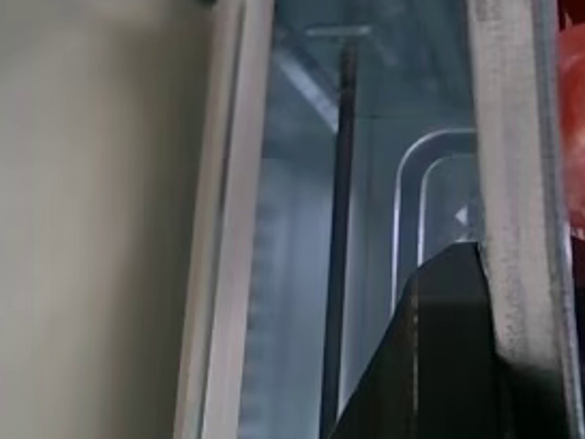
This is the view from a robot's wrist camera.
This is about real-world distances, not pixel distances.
I'd like to know the distance between the spot at pixel (412,326) and the spot at pixel (528,217). 14 millimetres.
Is the spot at pixel (472,347) less than 50 millimetres from the camera? No.
Tell me how far into the scene the spot at pixel (521,367) sits, measured from the camera. 64 millimetres.
I need to know which of the spot at pixel (232,326) and the spot at pixel (491,195) is farther from the camera. The spot at pixel (232,326).
Camera distance of the spot at pixel (551,161)? 60 millimetres.
